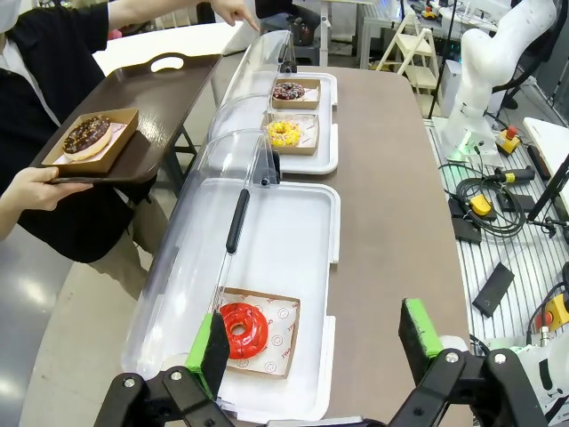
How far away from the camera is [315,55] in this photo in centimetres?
242.4

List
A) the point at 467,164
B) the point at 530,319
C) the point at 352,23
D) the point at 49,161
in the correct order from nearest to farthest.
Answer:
the point at 49,161
the point at 530,319
the point at 467,164
the point at 352,23

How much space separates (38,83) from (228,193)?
427 mm

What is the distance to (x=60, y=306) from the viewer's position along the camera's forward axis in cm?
143.5

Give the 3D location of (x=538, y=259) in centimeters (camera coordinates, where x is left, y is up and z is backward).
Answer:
(-71.5, -11.6, -70.0)

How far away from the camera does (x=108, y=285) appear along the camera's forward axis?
1.523 metres

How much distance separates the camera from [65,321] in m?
1.382

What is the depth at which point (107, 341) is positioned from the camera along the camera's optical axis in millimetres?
1329

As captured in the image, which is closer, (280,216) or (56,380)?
(280,216)

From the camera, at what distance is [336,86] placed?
90.2 centimetres

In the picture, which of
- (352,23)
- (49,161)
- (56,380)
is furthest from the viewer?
(352,23)

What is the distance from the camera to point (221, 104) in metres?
0.660

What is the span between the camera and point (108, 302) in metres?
1.464

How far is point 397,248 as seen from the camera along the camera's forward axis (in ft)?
1.932

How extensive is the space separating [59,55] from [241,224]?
1.681 feet

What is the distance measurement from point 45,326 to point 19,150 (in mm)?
1446

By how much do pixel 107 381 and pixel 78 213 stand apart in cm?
104.9

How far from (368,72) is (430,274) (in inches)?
30.09

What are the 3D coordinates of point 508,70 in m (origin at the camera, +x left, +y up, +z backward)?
(-0.605, 0.397, -0.654)

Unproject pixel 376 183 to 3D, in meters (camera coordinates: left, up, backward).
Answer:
(-0.205, 0.076, -0.691)

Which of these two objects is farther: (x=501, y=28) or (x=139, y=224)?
(x=139, y=224)

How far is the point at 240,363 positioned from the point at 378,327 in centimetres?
23.0
